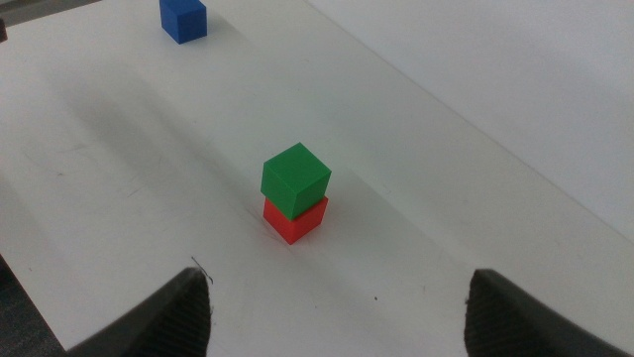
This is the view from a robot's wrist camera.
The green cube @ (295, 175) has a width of 6.8 centimeters.
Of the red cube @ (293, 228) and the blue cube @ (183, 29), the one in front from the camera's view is the red cube.
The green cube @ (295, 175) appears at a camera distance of 45.0 centimeters.
